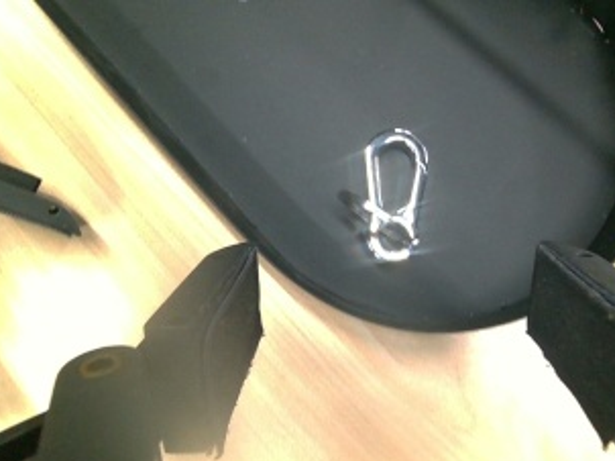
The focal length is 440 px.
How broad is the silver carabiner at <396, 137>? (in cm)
1.8 cm
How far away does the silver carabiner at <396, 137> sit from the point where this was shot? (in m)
0.169 m
